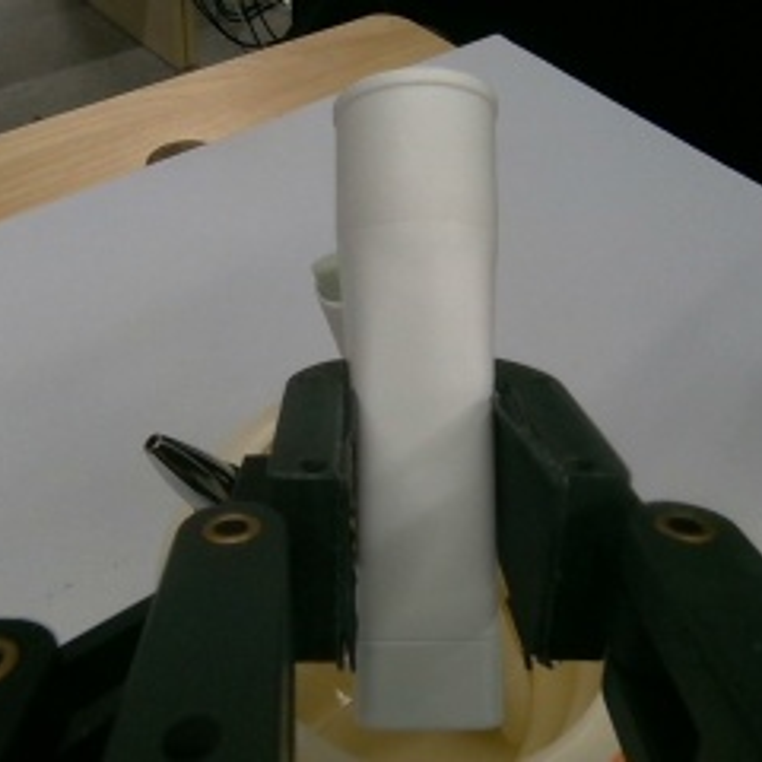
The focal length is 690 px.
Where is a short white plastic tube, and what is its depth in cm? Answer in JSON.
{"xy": [414, 115], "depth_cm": 8.1}
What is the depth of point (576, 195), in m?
0.395
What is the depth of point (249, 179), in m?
0.363
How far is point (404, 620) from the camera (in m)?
0.077
